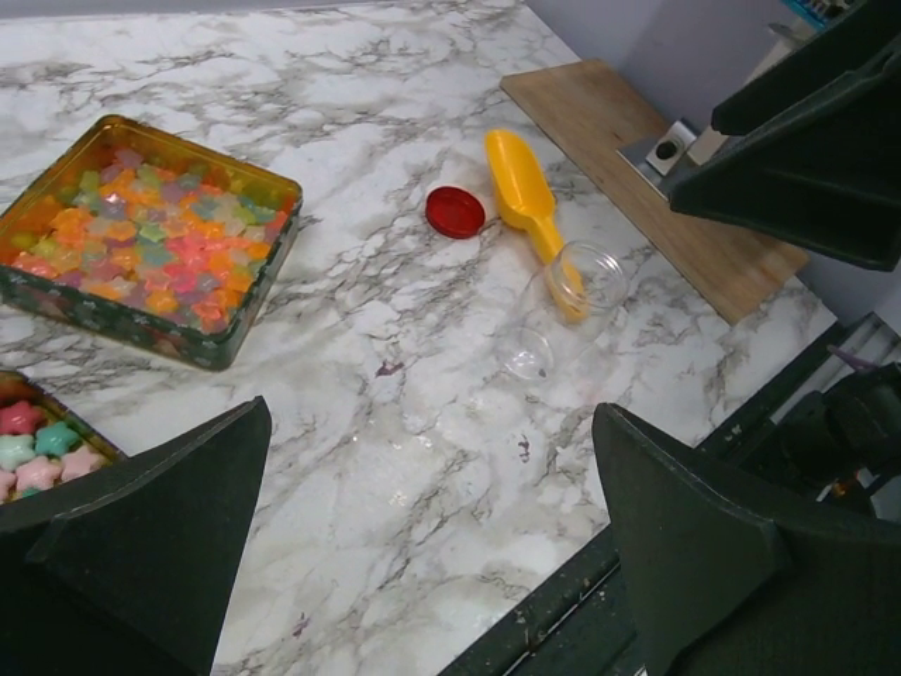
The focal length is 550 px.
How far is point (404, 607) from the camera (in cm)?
37.8
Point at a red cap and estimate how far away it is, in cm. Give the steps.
Pixel: (455, 211)
Edge pixels: (427, 199), (481, 226)
Span in pixels = √((481 − 427)² + (226 − 199)²) = 60 px
Physical span ≈ 6.4 cm
Depth = focal length × physical span / span in pixels = 550 × 6.4 / 60 = 58.7 cm
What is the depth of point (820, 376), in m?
0.652
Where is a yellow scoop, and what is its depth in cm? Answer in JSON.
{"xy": [527, 204], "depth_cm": 57.5}
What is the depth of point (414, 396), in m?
0.464
